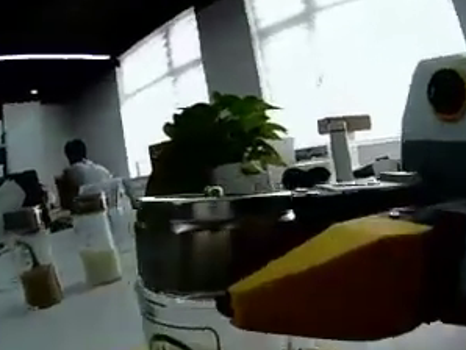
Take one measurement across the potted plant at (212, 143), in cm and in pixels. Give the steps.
Real size ≈ 37.7 cm
Edge pixels: (161, 144), (272, 143)
Size in the image = √((272 − 161)² + (144 − 143)²) = 111 px
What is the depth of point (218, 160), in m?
1.01
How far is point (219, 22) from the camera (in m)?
2.80
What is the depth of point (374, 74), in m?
2.06
